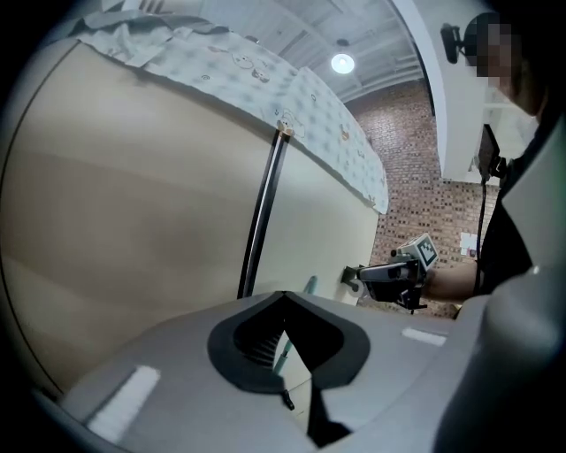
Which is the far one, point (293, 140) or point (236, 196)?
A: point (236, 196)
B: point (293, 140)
B
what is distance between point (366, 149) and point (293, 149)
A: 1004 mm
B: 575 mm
B
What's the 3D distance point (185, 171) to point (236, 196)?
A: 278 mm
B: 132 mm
B
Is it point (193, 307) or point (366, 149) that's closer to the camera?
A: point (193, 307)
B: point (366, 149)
A
